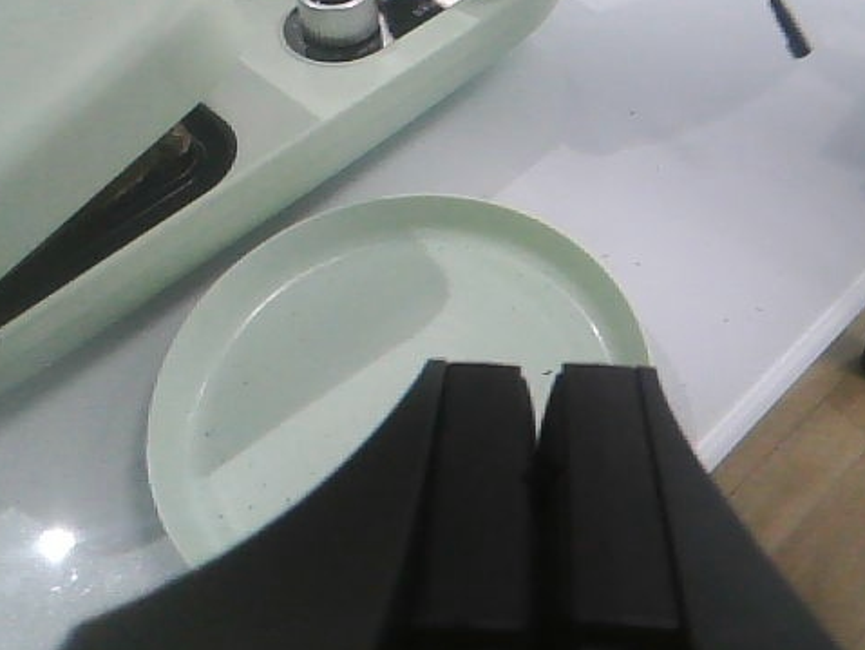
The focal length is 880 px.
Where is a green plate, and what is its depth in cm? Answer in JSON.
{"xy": [306, 343], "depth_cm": 35.9}
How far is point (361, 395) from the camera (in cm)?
34.6
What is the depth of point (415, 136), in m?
0.440
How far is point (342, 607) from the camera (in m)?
0.068
